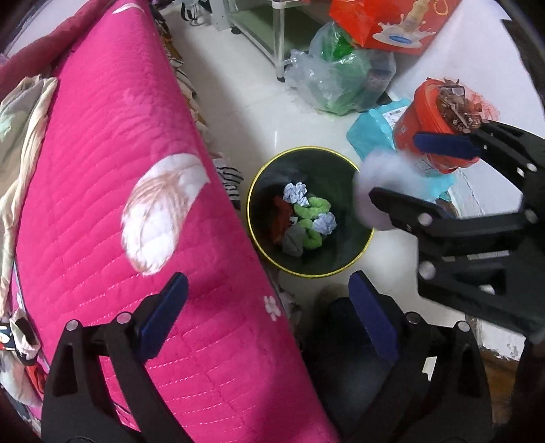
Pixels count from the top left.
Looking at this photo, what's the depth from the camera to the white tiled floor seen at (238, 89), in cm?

Looks like 66.3 centimetres.

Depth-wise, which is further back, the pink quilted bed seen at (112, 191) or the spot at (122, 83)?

The spot at (122, 83), it's more distant.

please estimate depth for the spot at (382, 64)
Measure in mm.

Around 392 millimetres.

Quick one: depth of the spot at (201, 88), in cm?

Looks like 66.6 centimetres.

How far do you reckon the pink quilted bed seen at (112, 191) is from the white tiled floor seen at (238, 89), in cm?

approx 69.5 centimetres

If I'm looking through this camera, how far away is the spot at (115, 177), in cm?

Looks like 13.5 centimetres.

